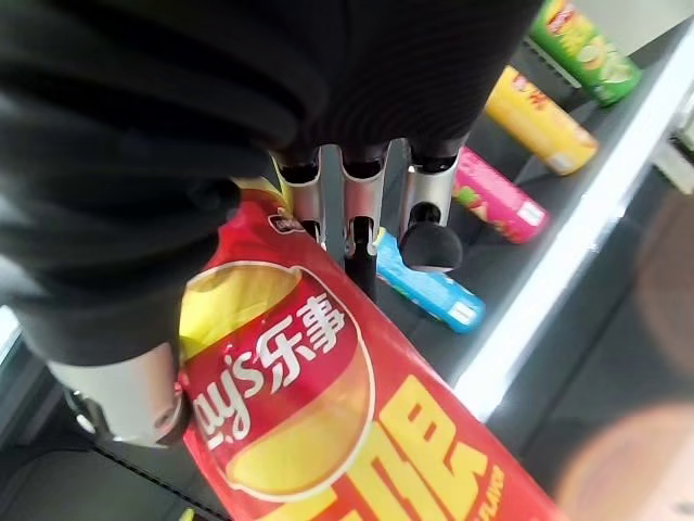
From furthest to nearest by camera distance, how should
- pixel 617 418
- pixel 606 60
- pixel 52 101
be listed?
pixel 617 418
pixel 606 60
pixel 52 101

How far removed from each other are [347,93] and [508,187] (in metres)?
0.509

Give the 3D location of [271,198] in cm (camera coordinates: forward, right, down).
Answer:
(12.7, -2.2, -3.0)

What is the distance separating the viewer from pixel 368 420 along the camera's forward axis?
0.294ft

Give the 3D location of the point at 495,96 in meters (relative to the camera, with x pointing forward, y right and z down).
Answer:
(0.485, 0.233, -0.257)

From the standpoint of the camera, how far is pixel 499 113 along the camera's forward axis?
501 mm

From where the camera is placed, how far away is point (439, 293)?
1.691ft

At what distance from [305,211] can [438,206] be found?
0.173 ft

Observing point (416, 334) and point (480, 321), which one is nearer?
point (480, 321)

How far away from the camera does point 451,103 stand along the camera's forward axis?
76mm

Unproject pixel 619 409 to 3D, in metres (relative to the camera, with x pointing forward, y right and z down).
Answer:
(0.620, 0.526, 0.239)

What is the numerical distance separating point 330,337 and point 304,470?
33 mm

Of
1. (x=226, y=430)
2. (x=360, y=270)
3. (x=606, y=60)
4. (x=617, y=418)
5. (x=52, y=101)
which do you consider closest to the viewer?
(x=52, y=101)

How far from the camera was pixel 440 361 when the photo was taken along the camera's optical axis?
1.699 feet

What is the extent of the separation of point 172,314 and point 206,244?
1.6cm

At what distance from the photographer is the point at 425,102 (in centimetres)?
7.4

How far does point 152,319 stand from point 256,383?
3.6 cm

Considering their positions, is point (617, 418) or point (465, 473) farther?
point (617, 418)

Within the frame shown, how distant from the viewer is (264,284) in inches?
3.97

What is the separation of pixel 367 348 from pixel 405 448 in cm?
2.7

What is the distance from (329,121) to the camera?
0.077 m

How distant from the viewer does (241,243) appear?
10.7 centimetres

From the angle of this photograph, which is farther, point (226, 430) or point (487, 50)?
point (226, 430)
